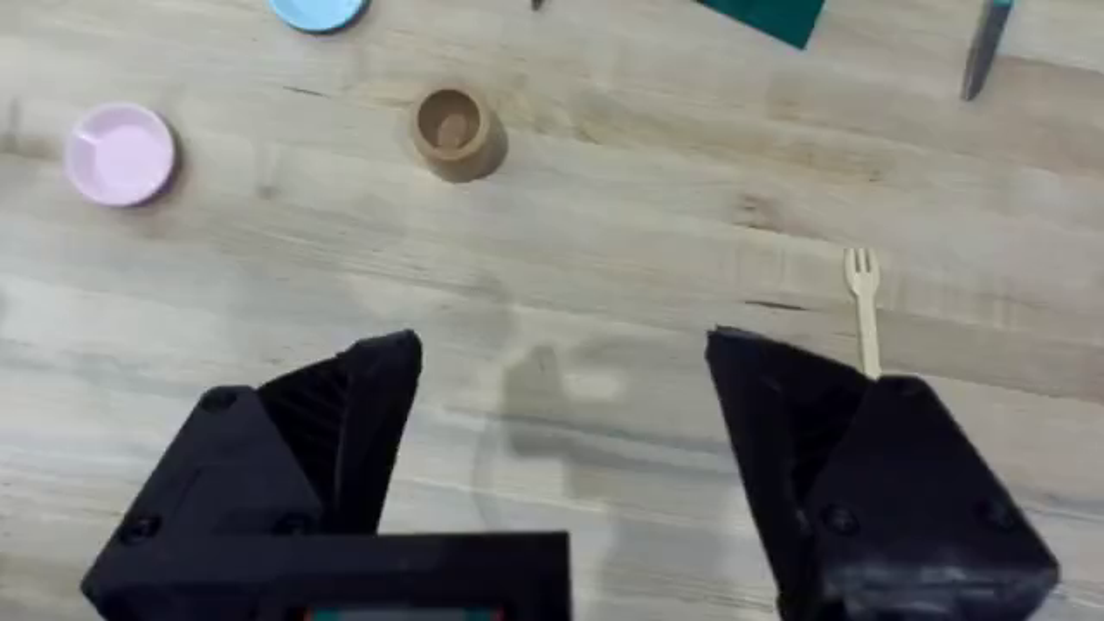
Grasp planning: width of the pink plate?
8.0 cm.

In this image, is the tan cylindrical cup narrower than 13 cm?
Yes.

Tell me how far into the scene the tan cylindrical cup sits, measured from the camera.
46.9 cm.

